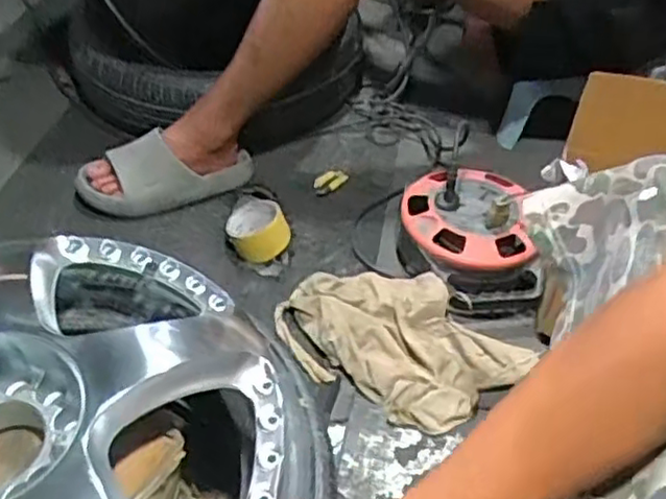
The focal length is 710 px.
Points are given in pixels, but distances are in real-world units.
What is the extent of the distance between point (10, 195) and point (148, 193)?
0.654 ft

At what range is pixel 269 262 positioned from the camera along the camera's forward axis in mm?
1037

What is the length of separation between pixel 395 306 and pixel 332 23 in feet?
1.602

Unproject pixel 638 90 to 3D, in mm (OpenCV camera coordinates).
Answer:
(404, -211, 942)

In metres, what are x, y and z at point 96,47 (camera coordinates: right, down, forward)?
(-0.399, -0.341, 1.202)

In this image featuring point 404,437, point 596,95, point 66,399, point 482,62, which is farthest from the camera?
point 482,62

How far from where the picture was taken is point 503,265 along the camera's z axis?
0.958m

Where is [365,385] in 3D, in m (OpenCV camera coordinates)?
(0.041, 0.168, 0.877)

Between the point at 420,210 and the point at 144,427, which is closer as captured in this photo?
the point at 144,427

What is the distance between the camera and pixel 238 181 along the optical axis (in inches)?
45.45

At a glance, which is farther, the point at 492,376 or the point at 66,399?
the point at 492,376

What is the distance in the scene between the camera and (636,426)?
373 millimetres

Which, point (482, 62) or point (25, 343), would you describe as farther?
point (482, 62)

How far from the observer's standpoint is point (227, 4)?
41.90 inches

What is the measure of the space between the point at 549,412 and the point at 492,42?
1.001 m

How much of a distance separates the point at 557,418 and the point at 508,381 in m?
0.524

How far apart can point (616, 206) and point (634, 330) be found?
181 mm

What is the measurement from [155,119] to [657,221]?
0.899 meters

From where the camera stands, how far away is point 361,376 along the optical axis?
0.881m

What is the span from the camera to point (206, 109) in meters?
1.072

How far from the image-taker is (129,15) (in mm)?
1078

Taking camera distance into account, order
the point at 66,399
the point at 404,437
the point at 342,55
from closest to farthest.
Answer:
the point at 66,399, the point at 404,437, the point at 342,55

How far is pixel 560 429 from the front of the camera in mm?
387
